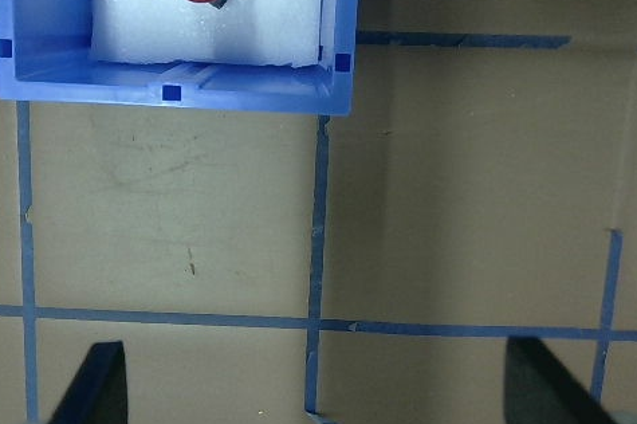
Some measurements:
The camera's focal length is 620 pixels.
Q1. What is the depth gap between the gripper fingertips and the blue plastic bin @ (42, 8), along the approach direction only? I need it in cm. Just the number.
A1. 23.1

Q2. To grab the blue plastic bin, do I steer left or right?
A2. left

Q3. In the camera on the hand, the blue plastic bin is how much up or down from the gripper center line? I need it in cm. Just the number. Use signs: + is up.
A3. +10.7

